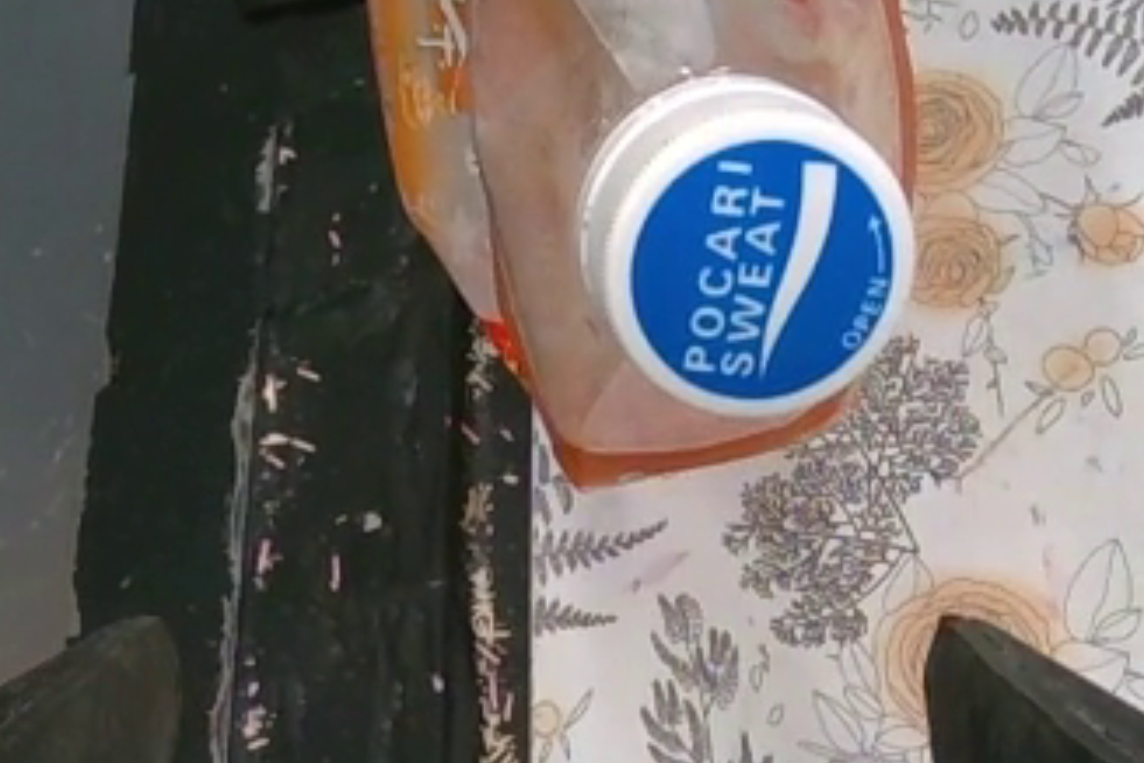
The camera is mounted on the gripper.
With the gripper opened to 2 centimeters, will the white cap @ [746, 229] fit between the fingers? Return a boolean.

False

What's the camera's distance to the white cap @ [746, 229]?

4.9 inches

